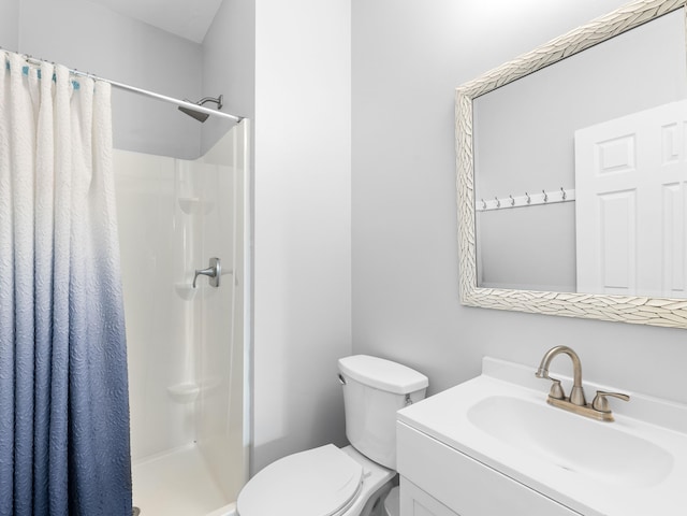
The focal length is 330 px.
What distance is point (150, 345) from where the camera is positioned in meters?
1.91

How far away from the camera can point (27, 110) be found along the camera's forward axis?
1.00 m

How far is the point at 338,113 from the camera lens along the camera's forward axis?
1642mm

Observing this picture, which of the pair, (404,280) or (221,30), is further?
(221,30)

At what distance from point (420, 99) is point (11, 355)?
5.22ft

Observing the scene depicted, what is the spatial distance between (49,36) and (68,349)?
1804mm

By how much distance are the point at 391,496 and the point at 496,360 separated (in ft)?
2.11

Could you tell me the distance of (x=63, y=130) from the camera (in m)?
1.04

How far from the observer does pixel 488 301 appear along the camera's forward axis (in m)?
1.07

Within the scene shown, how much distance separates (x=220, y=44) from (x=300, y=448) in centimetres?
212

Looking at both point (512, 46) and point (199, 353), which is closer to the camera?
point (512, 46)

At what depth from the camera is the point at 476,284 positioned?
1113 mm

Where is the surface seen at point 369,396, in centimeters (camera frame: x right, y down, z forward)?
(10, 52, 123)

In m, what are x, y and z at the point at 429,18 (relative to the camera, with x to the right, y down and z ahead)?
(0.34, -0.93, 1.28)

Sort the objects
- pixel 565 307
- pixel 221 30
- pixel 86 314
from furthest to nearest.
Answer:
1. pixel 221 30
2. pixel 86 314
3. pixel 565 307

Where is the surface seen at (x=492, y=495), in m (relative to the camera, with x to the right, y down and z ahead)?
(0.29, 0.46, 0.65)

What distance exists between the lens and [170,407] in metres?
1.97

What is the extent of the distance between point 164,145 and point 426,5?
1689 mm

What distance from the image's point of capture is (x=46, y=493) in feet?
3.29

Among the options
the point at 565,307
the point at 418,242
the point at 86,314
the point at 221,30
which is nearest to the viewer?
the point at 565,307

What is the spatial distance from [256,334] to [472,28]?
4.57ft

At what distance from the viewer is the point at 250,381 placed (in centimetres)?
139

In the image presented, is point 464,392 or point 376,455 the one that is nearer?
point 464,392
